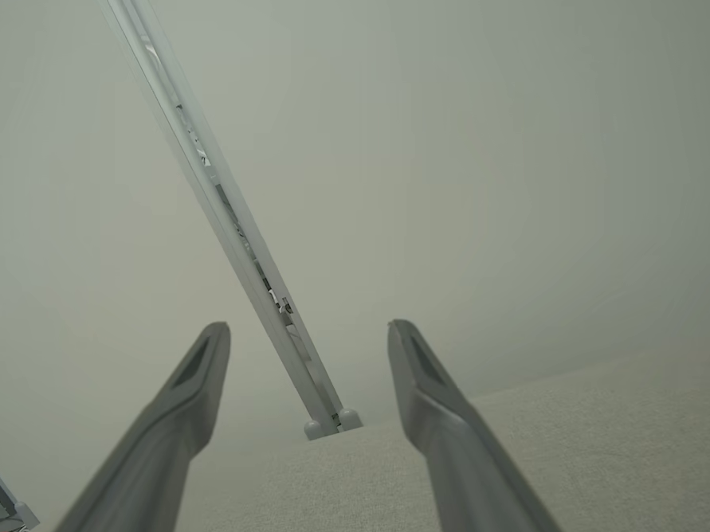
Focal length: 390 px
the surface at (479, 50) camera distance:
60.0 cm
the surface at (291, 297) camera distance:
73.3 cm
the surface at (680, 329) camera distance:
65.1 cm
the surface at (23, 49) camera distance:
66.1 cm
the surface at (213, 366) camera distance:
8.6 cm
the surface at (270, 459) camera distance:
47.6 cm
